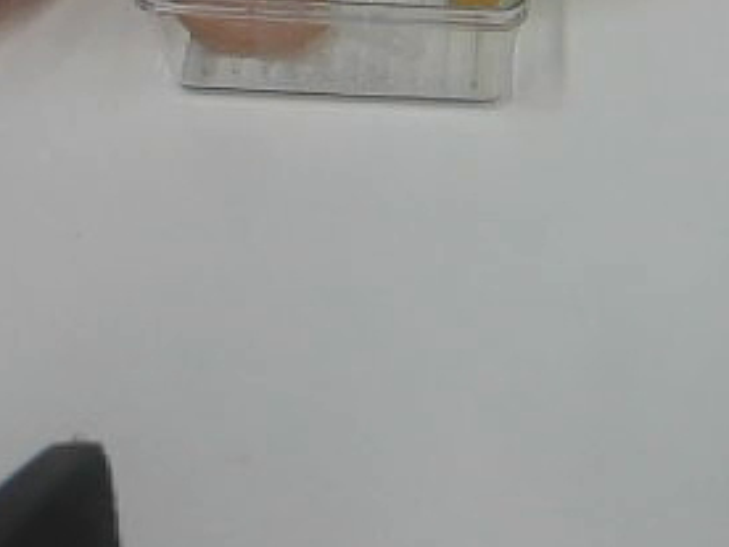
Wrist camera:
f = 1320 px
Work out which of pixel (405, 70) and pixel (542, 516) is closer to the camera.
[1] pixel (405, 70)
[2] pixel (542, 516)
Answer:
[2]
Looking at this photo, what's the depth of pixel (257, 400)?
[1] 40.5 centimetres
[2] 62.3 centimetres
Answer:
[1]
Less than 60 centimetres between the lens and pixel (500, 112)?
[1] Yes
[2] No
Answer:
[1]
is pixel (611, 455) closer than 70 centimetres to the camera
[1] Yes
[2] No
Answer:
[1]
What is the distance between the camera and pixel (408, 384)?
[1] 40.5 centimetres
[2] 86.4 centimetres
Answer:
[1]
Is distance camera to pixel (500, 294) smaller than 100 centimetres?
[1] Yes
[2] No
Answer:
[1]
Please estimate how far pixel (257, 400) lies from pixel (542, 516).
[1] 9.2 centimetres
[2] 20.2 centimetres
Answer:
[1]
